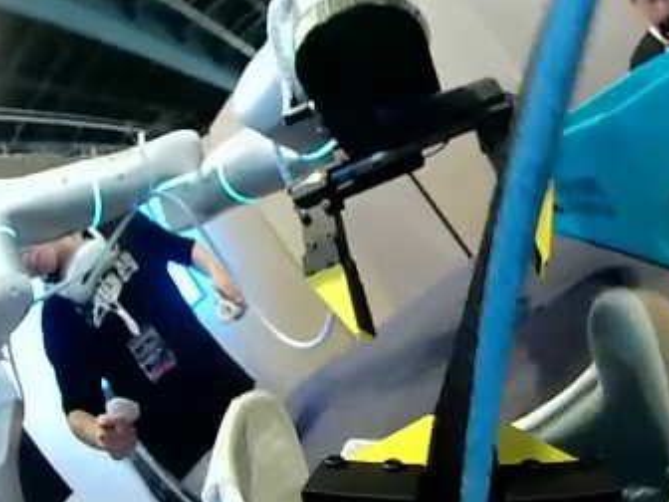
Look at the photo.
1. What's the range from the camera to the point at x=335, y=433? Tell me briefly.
In this image, the depth of the point at x=335, y=433 is roughly 20.3 inches.
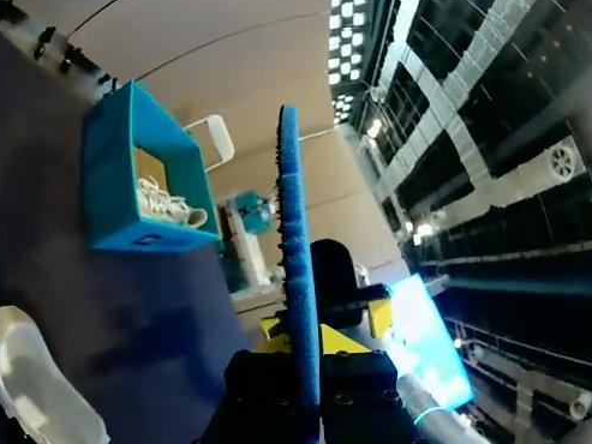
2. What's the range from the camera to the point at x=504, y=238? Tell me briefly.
In this image, the depth of the point at x=504, y=238 is roughly 142.5 inches.
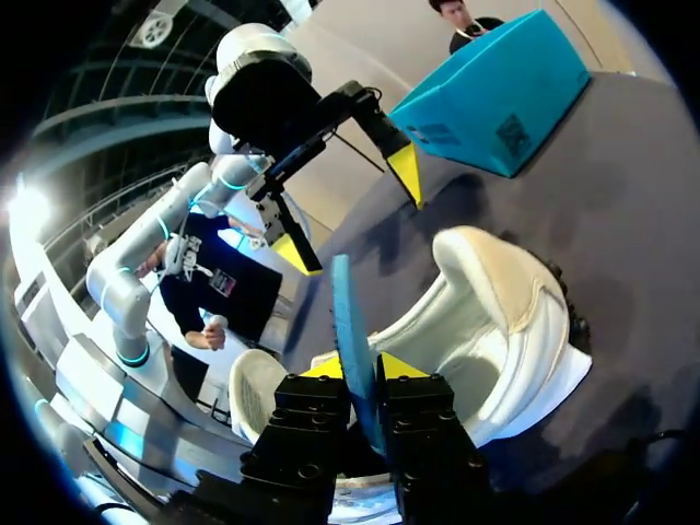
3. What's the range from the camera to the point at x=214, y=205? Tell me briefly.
In this image, the depth of the point at x=214, y=205 is roughly 20.3 inches.
